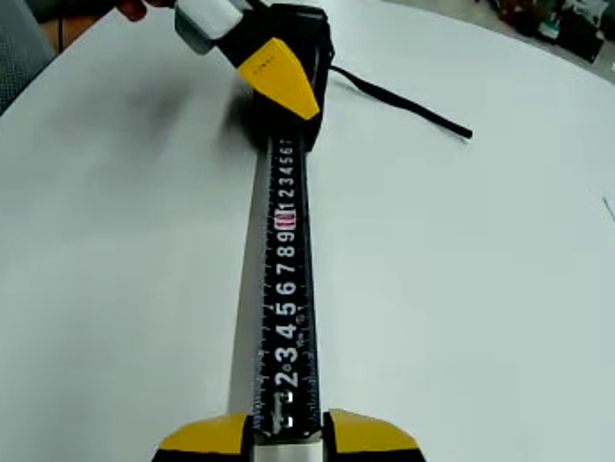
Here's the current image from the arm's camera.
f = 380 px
- more distant: the case located at column 296, row 45 or the blade located at column 284, row 313: The case
- the surface at column 291, row 250 vs the surface at column 558, row 323 farther: The surface at column 558, row 323
- sensor-to-surface at column 426, row 239 distance: 221 mm
- estimated depth of the surface at column 287, row 355: 131 mm
- dist the blade located at column 284, row 313 to the surface at column 426, row 239: 116 mm
- the surface at column 405, row 411 compared to the surface at column 205, row 173, nearer: The surface at column 405, row 411
